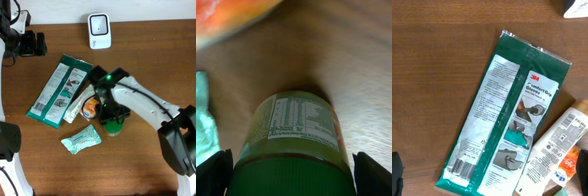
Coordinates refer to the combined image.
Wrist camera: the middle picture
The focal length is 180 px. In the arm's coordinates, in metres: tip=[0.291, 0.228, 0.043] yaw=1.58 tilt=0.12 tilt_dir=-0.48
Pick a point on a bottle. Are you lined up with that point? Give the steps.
Bottle: pixel (295, 135)
Going straight down, the gripper lands at: (292, 108)
Offset right in the picture ≈ 0.004 m
Offset up in the picture ≈ 0.021 m, ignoring height (the point only appears below the landing spot because of the viewpoint)
Picture right, in the arm's axes = (cos(yaw), sin(yaw)) = (cos(1.58), sin(1.58)) = (-0.009, 1.000)
Picture up, in the arm's axes = (-sin(yaw), cos(yaw)) = (-1.000, -0.009)
Move = offset right · picture right + offset up · picture up = 0.004 · (-0.009, 1.000) + 0.021 · (-1.000, -0.009) = (-0.021, 0.004) m
New position = tip + move = (0.291, 0.228) + (-0.021, 0.004) = (0.270, 0.232) m
Distance to move = √((-0.021)² + 0.004²) = 0.021 m
Lined up (within 0.02 m)? 0.021 ≥ 0.02, so no
